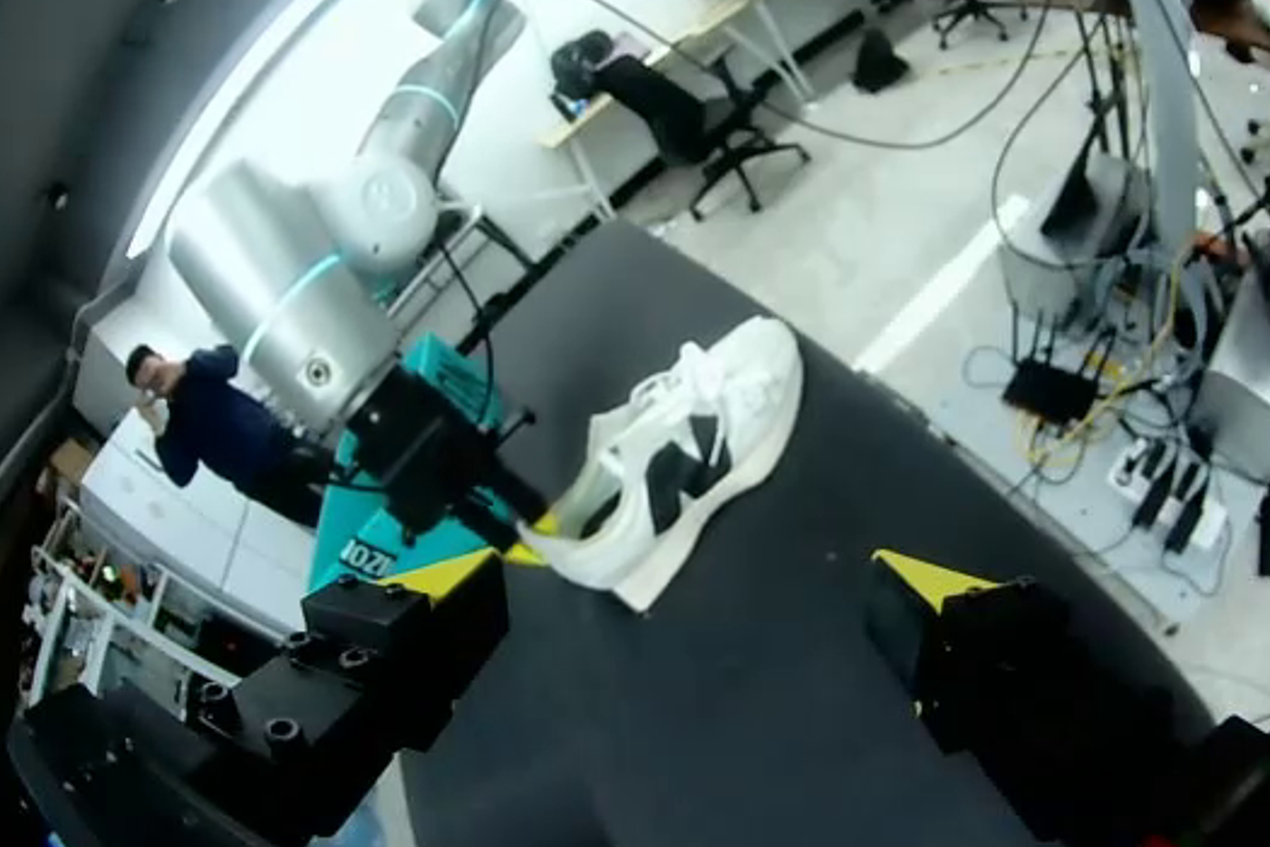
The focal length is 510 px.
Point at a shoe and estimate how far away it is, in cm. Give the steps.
Location: (700, 434)
Endpoints: (564, 575), (787, 329)
Apparent size = √((787 - 564)² + (575 - 329)²) = 332 px
True size ≈ 28.2 cm
Depth = focal length × true size / apparent size = 510 × 28.2 / 332 = 43.3 cm
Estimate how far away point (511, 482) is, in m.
0.365
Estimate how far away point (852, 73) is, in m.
2.548
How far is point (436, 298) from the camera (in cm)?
314.1
